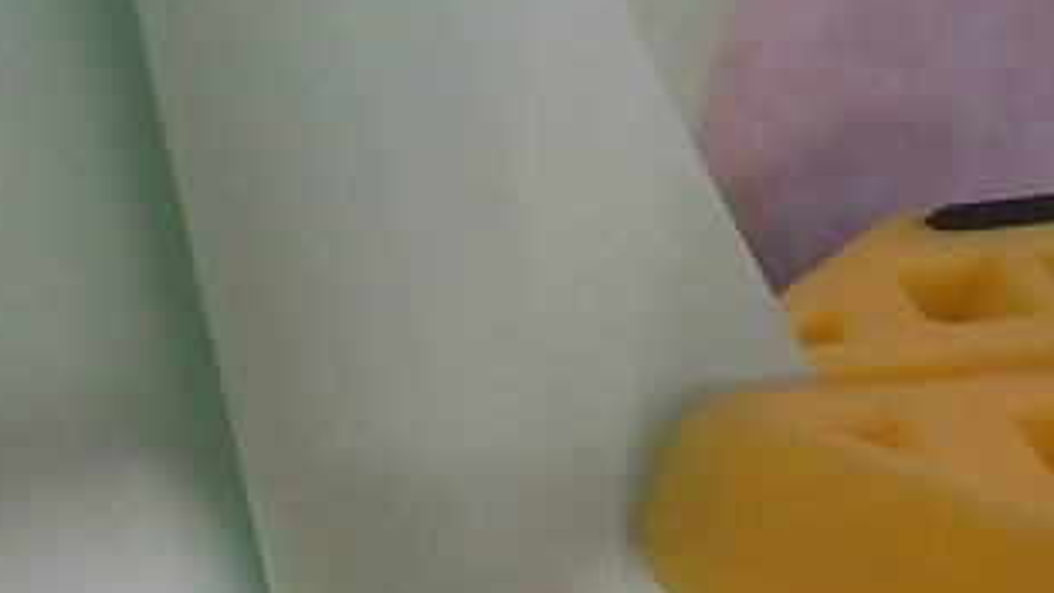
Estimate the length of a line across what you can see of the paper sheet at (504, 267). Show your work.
Physical size ≈ 3.9 cm
Endpoints: (216, 333), (722, 218)
Size in the image = √((722 − 216)² + (333 − 218)²) = 519 px
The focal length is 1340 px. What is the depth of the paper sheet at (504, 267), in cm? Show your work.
Distance = focal length × physical size / size in the image = 1340 × 3.9 / 519 = 10.1 cm
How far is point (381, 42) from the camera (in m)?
0.088
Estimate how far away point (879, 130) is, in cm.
15.2
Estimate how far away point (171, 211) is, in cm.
8.9
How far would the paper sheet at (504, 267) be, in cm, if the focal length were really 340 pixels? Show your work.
Distance = focal length × physical size / size in the image = 340 × 3.9 / 519 = 2.6 cm
